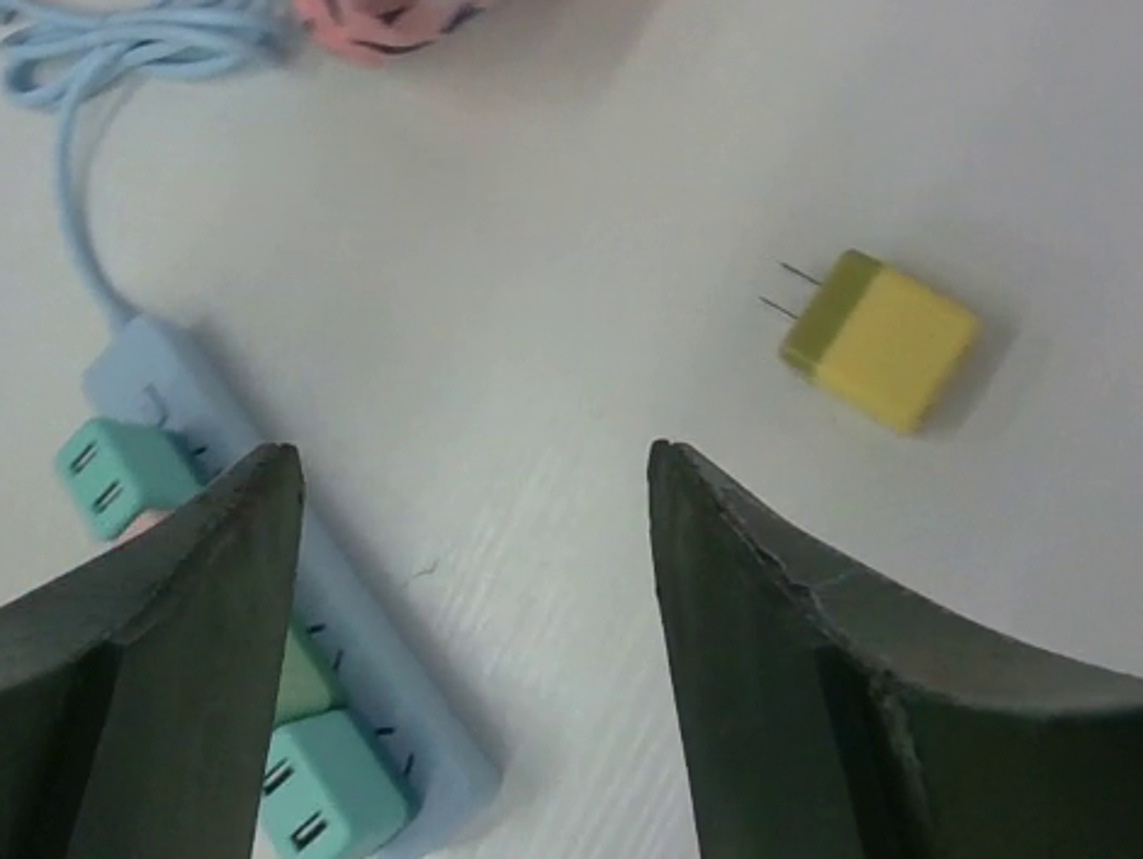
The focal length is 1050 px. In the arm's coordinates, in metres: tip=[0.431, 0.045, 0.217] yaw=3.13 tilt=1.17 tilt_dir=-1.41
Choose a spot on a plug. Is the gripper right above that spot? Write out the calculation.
Plug: pixel (125, 466)
Where the gripper would land: (723, 541)
Offset right in the image ~ -0.183 m
Offset up in the image ~ 0.025 m
Image right, in the arm's axes = (cos(yaw), sin(yaw)) = (cos(3.13), sin(3.13)) = (-1.000, 0.012)
Image up, in the arm's axes = (-sin(yaw), cos(yaw)) = (-0.012, -1.000)
Move = offset right * image right + offset up * image up = -0.183 * (-1.000, 0.012) + 0.025 * (-0.012, -1.000) = (0.183, -0.027) m
New position = tip + move = (0.431, 0.045) + (0.183, -0.027) = (0.614, 0.018) m
Length of the move = sqrt(0.183**2 + (-0.027)**2) = 0.185 m
Lined up (within 0.02 m)? 0.185 >= 0.02, so no
